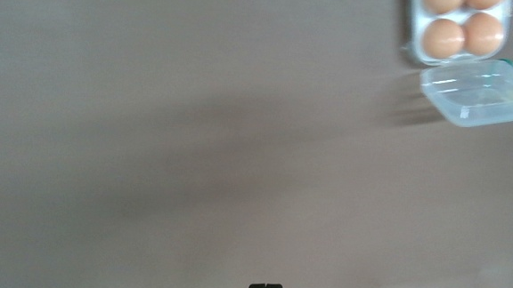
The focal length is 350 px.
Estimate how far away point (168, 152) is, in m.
0.455
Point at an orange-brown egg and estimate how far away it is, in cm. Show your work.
Location: (443, 36)
Opposite edges: (422, 38), (464, 38)
Size in pixels = 464 - 422 = 42 px
True size ≈ 4.5 cm
Depth = focal length · true size / size in pixels = 350 · 4.5 / 42 = 37.5 cm
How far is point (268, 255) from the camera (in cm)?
53.0
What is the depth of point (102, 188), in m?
0.472
